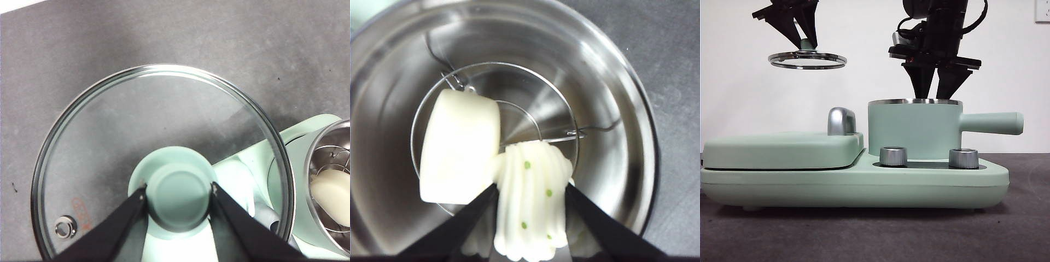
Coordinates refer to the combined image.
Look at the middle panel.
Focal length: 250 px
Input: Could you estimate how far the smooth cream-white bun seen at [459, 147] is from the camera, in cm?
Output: 13.6 cm
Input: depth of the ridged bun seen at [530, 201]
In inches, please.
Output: 4.2 in
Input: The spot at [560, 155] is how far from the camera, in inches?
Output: 4.8 in
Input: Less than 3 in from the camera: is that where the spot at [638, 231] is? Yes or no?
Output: no
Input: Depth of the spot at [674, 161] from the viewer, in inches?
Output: 9.6 in
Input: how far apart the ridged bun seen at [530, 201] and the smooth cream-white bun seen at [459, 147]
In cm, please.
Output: 5.4 cm
